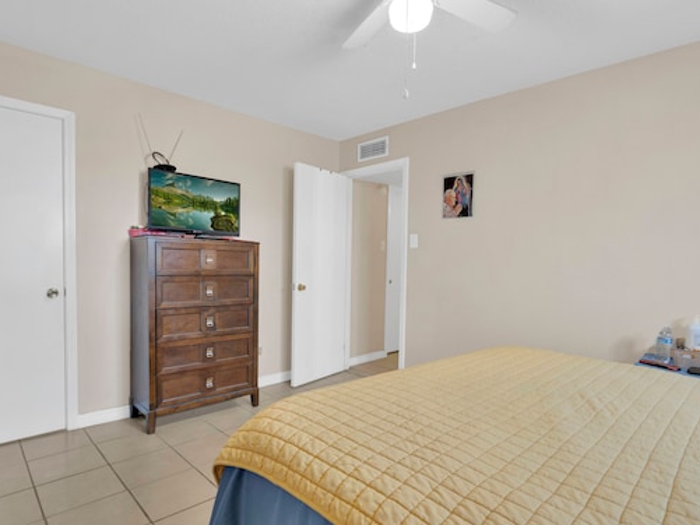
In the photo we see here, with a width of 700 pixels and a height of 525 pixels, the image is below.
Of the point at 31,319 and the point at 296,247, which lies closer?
the point at 31,319

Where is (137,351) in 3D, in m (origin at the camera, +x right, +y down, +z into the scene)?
(-1.51, 0.63, 2.70)

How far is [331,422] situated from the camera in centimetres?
110

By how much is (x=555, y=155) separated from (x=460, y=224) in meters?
0.80

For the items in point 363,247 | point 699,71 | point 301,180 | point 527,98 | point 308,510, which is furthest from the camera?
point 363,247

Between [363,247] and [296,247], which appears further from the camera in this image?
[363,247]

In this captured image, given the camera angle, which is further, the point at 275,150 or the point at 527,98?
the point at 275,150

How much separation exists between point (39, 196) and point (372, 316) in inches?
129

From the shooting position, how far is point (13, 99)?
7.63 ft

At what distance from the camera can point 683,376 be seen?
1.76 metres

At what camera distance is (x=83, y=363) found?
260cm

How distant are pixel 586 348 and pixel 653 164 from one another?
1.17m

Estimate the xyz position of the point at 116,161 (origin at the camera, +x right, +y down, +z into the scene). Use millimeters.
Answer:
(-1644, -709, 2720)

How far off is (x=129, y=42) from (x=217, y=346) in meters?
2.01

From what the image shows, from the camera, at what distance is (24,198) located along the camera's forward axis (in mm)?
2381

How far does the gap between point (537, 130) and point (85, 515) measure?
135 inches

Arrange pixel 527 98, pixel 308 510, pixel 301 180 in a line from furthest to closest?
pixel 301 180 > pixel 527 98 > pixel 308 510

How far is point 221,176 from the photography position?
10.8 ft

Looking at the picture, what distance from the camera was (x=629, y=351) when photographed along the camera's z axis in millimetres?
2396

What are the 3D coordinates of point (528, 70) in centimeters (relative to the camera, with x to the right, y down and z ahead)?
(115, -123, 259)

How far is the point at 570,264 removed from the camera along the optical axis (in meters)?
2.62

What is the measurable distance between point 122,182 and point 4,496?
6.40ft

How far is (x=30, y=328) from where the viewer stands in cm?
241
